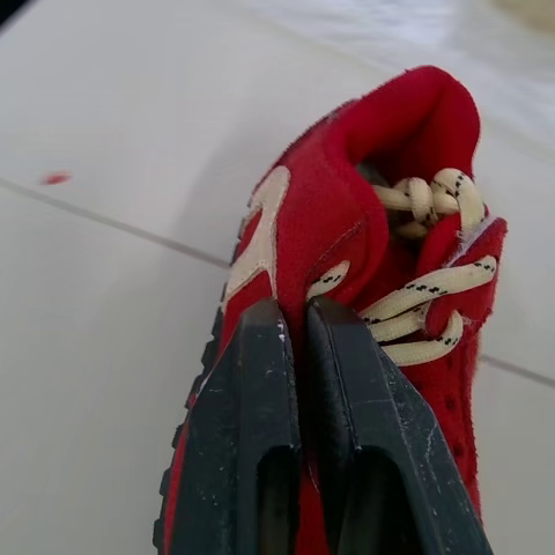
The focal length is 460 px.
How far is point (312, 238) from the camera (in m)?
0.097
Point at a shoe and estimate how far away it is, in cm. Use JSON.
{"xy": [369, 219], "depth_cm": 9.5}
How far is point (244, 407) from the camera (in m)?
0.062
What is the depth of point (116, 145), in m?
0.169
